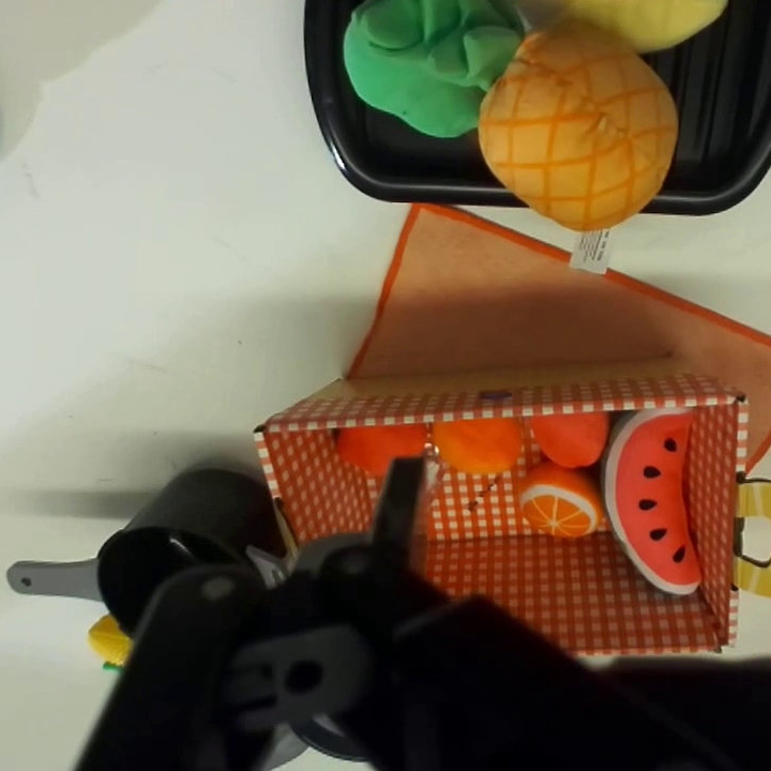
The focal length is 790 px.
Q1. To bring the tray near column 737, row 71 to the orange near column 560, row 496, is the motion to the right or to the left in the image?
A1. left

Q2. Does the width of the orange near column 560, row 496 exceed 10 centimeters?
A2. no

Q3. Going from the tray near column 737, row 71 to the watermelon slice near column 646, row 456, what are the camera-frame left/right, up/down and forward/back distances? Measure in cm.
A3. 3.9 centimeters to the left, 21.1 centimeters down, 4.6 centimeters forward

